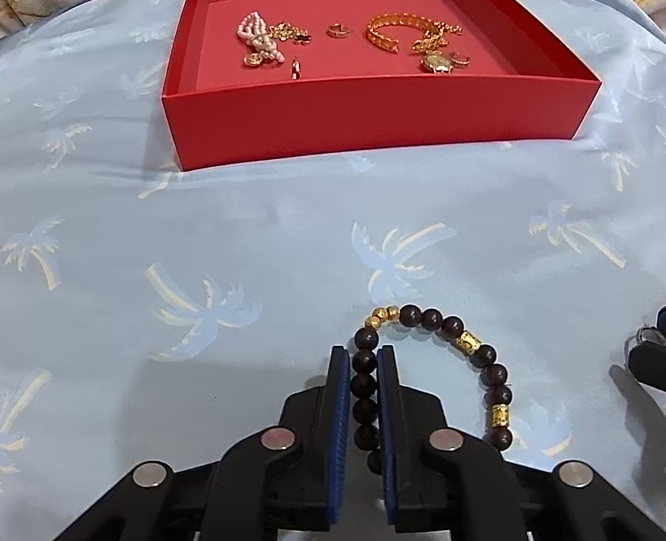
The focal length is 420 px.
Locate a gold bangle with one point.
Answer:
[396,30]

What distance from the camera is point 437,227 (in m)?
0.180

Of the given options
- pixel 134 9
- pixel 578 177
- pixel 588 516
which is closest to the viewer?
pixel 588 516

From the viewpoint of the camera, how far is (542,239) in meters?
0.177

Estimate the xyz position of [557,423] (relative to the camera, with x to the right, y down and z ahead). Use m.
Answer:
(0.077, 0.054, 0.123)

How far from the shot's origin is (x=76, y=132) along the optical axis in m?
0.230

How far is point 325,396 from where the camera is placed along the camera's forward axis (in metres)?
0.094

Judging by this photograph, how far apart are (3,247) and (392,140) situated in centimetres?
21.5

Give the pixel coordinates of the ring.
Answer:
(639, 334)

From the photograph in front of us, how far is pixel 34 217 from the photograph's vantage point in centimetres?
18.2

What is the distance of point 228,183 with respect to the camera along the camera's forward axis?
7.72 inches

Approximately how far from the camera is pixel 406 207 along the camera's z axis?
0.187 meters

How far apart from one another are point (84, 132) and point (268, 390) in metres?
0.215

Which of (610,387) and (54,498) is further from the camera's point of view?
(610,387)

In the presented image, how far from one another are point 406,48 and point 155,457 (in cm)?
29.8

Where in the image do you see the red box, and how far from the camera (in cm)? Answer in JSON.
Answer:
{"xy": [374, 119], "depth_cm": 19.5}

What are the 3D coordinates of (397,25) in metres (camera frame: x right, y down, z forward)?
(0.050, -0.201, 0.298)

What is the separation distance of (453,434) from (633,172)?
238 millimetres

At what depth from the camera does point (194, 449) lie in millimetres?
119

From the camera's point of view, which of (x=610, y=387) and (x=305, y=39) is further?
(x=305, y=39)

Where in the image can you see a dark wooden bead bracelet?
(488, 359)
